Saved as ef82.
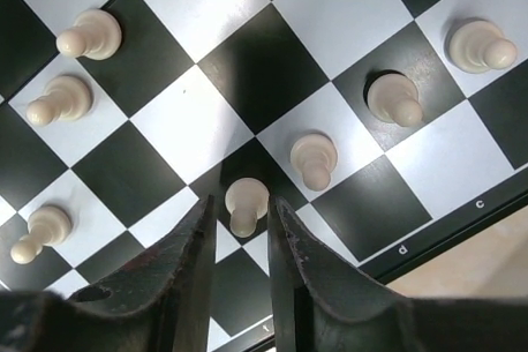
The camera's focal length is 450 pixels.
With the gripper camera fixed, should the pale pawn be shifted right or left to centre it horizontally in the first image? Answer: right
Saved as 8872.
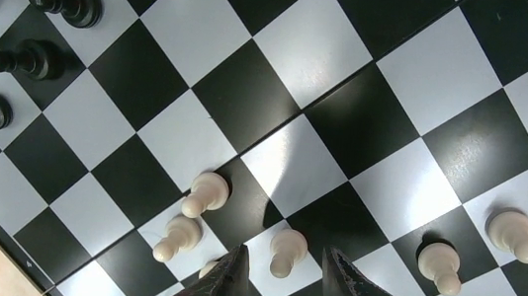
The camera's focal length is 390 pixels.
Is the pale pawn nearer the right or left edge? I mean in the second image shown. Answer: right
